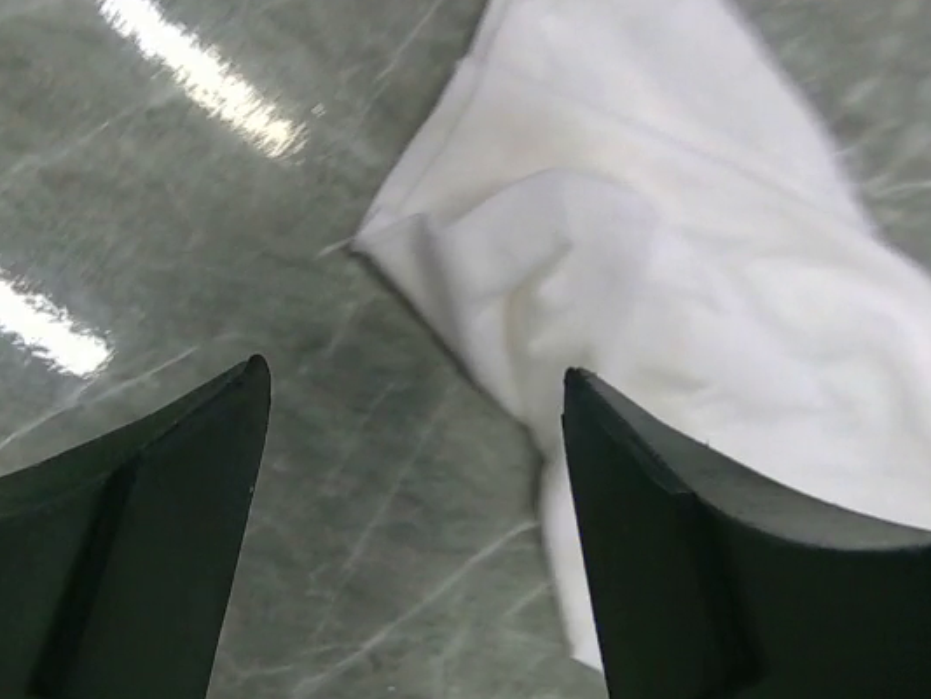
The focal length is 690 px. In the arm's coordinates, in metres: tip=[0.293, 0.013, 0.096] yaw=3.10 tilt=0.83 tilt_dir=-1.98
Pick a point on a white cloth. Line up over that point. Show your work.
White cloth: at (620, 200)
Going straight down, the gripper lands at: (331, 323)
Offset right in the image ≈ 0.108 m
Offset up in the image ≈ 0.043 m
Image right, in the arm's axes = (cos(yaw), sin(yaw)) = (cos(3.10), sin(3.10)) = (-0.999, 0.042)
Image up, in the arm's axes = (-sin(yaw), cos(yaw)) = (-0.042, -0.999)
Move = offset right × image right + offset up × image up = 0.108 × (-0.999, 0.042) + 0.043 × (-0.042, -0.999) = (-0.110, -0.038) m
New position = tip + move = (0.293, 0.013) + (-0.110, -0.038) = (0.183, -0.025) m
Distance to move = √((-0.110)² + (-0.038)²) = 0.116 m
Already lined up (within 0.02 m)? 0.116 ≥ 0.02, so no
